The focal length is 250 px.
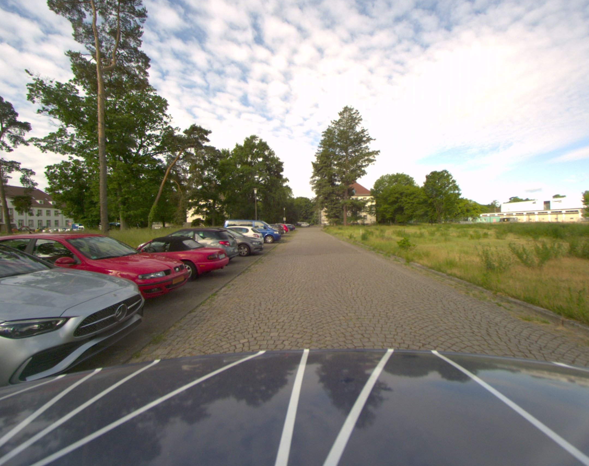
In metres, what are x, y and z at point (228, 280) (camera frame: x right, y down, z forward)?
(-2.02, 1.46, 7.88)

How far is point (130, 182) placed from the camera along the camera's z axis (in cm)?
4119

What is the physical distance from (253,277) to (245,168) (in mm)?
60903

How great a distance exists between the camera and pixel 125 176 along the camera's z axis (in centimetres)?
4075

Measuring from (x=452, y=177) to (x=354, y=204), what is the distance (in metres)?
20.2

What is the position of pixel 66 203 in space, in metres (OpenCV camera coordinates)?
(-53.26, -6.89, 61.28)

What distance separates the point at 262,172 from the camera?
66.7 meters

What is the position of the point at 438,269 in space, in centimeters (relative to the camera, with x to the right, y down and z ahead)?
(443, 110, 742)

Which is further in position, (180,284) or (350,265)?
(350,265)

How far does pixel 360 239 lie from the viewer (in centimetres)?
1837

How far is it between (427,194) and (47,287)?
54.7 m

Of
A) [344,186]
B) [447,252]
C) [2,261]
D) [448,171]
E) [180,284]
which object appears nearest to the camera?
[2,261]

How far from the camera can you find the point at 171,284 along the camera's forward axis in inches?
207

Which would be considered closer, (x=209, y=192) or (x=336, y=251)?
(x=336, y=251)

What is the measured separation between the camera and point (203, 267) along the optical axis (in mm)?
7053

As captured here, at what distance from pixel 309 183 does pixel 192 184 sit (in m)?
30.0

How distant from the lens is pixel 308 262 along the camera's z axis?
10.6 metres

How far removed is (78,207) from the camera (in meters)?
60.0

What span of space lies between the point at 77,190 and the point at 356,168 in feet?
210

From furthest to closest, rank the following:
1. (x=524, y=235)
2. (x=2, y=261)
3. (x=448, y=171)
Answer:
1. (x=448, y=171)
2. (x=524, y=235)
3. (x=2, y=261)

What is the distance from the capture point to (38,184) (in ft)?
141

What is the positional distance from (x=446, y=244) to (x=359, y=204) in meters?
43.5
